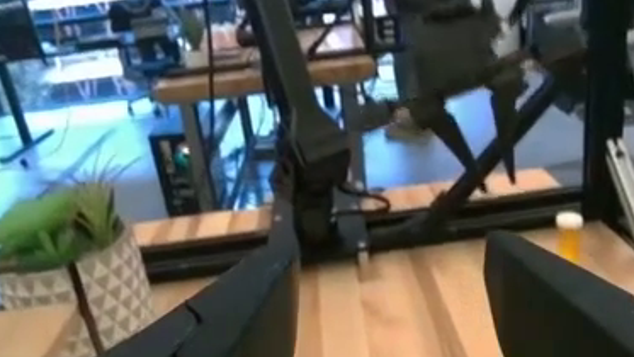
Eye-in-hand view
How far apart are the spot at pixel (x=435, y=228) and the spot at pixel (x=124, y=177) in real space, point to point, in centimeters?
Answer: 282.3 cm
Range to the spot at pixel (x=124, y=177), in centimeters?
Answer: 321.5 cm
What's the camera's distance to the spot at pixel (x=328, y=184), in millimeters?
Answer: 668 mm
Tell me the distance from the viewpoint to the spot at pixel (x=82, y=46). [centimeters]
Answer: 370.9 cm
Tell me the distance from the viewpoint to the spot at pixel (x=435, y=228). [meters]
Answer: 0.686 m
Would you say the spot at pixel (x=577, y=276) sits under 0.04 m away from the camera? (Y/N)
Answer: N
